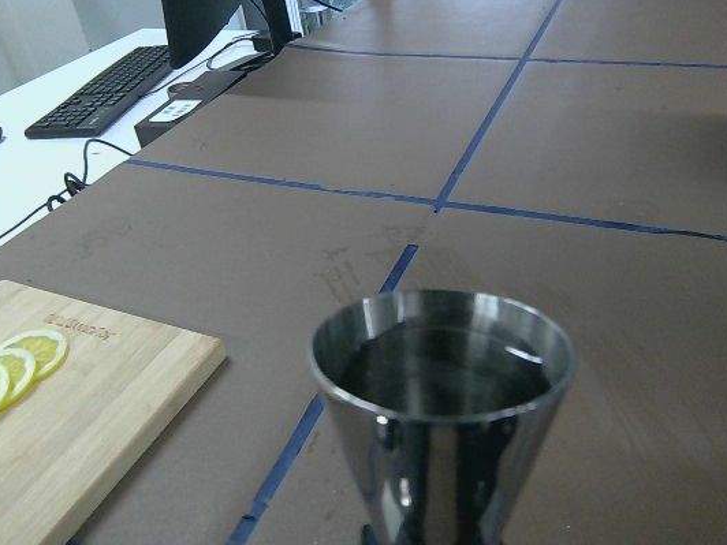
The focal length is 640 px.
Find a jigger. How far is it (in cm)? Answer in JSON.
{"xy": [443, 381], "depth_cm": 13.7}
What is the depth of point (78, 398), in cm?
42.6
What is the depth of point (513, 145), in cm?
70.1
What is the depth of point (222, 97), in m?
0.909
